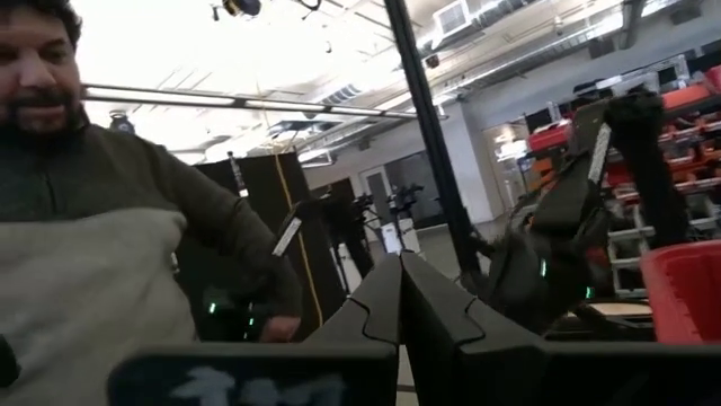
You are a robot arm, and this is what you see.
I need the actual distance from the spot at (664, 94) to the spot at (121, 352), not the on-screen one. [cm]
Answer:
233.7 centimeters
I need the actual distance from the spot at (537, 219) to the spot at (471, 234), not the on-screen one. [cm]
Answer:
32.7 centimeters
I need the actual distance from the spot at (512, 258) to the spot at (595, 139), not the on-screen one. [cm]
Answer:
22.3 centimeters
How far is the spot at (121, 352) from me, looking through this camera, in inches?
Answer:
19.3 inches
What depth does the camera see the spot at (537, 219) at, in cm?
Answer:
43.5 centimeters
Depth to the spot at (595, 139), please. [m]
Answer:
0.485 meters
